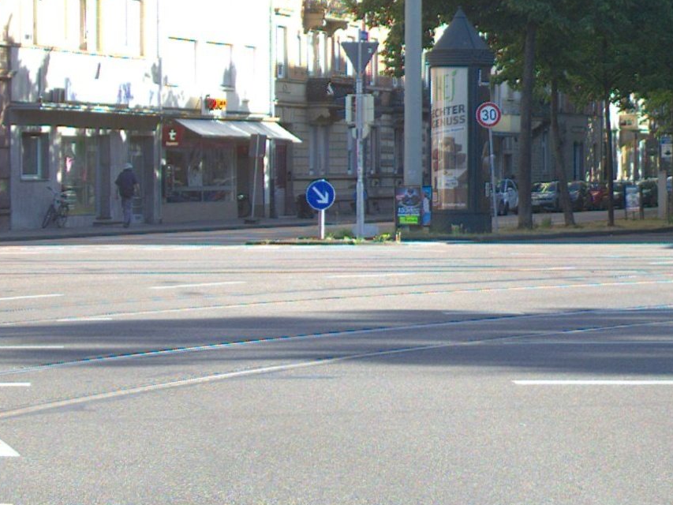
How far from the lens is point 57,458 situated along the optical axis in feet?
41.5

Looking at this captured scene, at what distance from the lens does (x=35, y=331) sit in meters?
21.4

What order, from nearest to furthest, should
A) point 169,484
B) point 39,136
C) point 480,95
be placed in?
point 169,484 < point 480,95 < point 39,136

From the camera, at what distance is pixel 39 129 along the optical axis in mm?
76978

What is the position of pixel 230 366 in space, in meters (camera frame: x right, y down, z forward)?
(-0.70, 0.75, 18.06)

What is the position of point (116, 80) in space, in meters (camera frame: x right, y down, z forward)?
(-6.48, -5.05, 79.87)

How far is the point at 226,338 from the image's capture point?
20.6 m

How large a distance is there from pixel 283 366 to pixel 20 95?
5876 cm

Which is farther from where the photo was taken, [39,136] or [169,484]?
[39,136]

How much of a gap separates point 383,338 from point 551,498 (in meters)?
9.21

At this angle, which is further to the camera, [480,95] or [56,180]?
[56,180]

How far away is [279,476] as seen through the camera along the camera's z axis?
39.9ft

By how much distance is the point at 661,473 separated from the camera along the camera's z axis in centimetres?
1248

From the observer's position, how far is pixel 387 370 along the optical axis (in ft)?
58.0

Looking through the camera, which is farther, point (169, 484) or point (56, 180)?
point (56, 180)

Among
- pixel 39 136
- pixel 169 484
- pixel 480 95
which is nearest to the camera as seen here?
pixel 169 484

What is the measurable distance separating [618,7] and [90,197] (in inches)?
752

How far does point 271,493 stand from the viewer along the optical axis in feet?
38.2

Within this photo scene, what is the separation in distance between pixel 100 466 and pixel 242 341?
791 centimetres

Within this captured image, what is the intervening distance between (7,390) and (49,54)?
6191 cm

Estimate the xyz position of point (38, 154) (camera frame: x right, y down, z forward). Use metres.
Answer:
(-8.47, -2.78, 76.96)

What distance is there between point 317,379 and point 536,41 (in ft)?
191

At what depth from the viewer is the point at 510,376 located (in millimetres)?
17368
